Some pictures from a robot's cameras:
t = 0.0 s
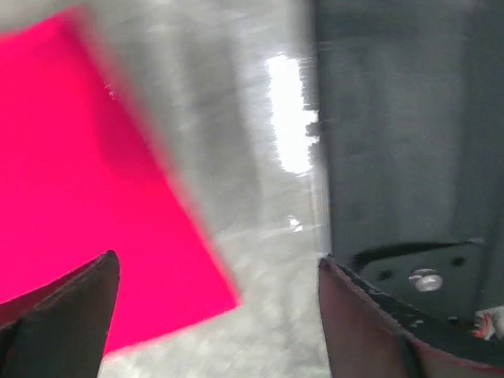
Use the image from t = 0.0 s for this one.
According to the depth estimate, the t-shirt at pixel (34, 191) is 192 millimetres from the camera.
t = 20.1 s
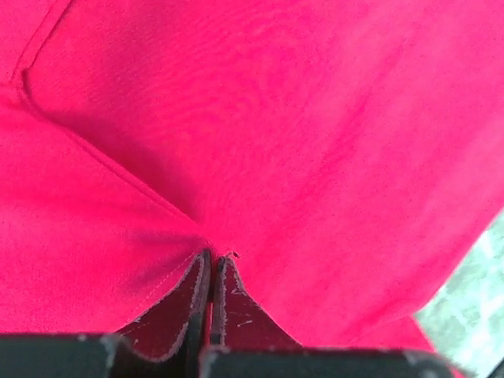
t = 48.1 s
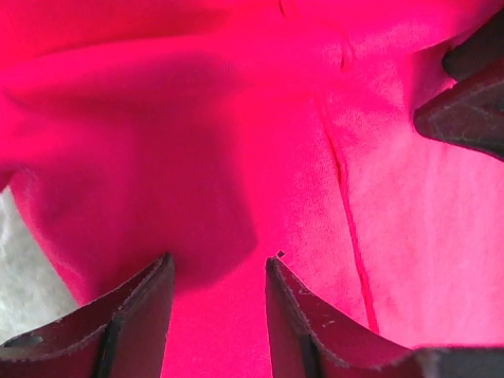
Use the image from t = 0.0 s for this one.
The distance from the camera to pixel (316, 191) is 211 millimetres.
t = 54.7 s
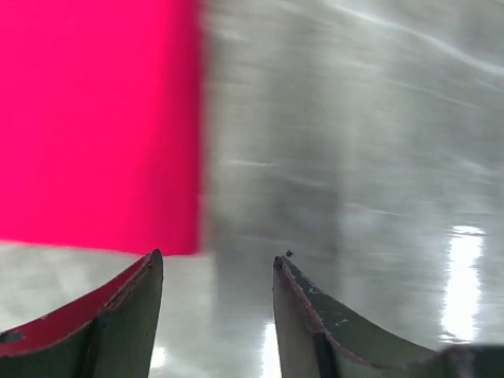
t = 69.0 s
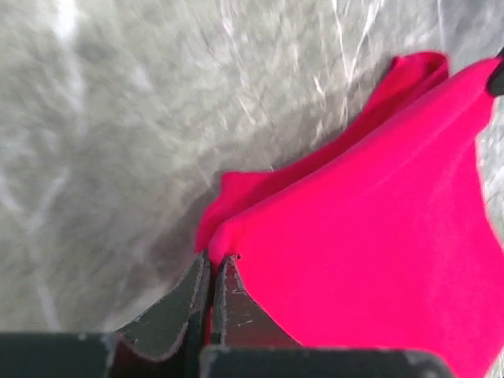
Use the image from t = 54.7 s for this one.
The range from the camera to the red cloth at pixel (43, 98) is 208 millimetres.
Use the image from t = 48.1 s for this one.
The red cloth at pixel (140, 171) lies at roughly 135 millimetres from the camera.
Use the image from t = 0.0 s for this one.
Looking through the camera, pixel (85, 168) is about 192 millimetres away.
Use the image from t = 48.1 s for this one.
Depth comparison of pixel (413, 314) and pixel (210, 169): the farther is pixel (413, 314).
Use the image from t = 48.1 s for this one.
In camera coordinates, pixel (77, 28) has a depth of 117 millimetres.
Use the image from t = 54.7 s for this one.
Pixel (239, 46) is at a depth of 187 millimetres.
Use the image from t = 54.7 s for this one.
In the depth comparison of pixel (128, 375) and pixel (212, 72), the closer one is pixel (128, 375).
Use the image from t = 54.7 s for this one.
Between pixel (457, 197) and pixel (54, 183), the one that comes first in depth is pixel (457, 197).
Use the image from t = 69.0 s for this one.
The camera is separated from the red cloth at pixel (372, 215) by 241 millimetres.
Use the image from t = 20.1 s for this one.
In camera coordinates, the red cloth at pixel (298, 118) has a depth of 185 millimetres.
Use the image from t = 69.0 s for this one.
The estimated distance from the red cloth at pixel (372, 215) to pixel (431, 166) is 59 millimetres.
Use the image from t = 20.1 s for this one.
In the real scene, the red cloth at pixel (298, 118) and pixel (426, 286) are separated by 131 millimetres, point to point.
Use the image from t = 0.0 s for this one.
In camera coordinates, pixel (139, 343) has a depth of 228 millimetres.
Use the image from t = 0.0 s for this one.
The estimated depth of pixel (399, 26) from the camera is 185 millimetres.
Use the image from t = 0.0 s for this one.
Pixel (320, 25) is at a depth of 183 millimetres.
